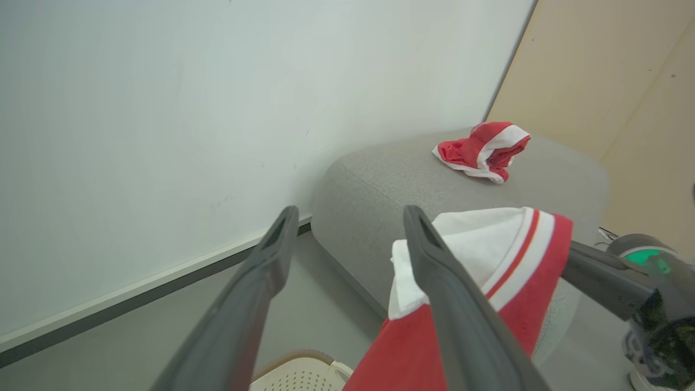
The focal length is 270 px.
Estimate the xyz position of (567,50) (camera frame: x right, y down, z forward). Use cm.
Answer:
(101.8, -73.4, 117.4)

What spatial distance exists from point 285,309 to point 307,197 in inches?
12.63

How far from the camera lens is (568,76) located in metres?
1.20

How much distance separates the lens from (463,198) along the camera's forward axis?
1.789 ft

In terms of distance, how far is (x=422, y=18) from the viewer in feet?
2.46

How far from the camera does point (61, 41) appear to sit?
0.995 ft

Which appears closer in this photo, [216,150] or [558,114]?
[216,150]

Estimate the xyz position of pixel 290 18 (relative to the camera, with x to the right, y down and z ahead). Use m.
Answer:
(-0.111, -0.365, 0.498)

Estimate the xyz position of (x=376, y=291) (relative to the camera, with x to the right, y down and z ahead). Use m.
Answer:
(0.062, 0.185, 0.583)

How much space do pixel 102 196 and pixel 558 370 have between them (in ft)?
3.47

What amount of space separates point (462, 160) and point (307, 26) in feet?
1.47

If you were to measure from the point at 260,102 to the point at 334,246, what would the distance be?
0.36m

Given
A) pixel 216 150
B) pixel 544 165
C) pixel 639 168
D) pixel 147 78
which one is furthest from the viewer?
pixel 639 168

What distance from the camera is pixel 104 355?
0.48m

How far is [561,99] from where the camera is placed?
1246mm

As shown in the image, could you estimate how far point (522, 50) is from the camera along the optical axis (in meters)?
1.29

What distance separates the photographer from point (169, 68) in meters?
0.40

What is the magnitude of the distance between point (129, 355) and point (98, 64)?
20.12 inches

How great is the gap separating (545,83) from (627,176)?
57.6cm

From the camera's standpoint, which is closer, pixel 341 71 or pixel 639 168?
pixel 341 71

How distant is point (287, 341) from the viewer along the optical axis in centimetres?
58.0

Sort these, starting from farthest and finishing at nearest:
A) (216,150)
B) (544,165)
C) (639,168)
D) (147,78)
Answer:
(639,168), (544,165), (216,150), (147,78)

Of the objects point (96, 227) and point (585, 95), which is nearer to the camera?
point (96, 227)
